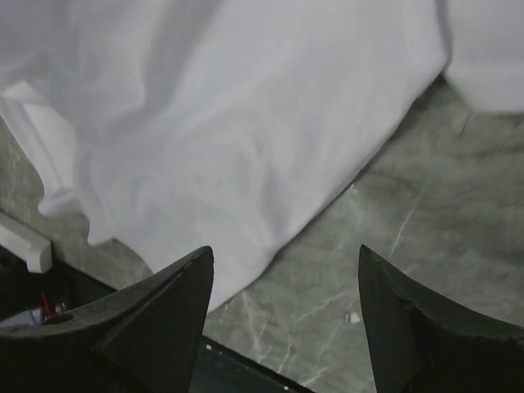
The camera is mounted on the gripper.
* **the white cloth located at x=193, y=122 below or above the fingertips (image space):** Above.
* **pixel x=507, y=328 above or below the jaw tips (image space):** Below.
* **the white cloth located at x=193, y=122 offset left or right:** 7 cm to the left.
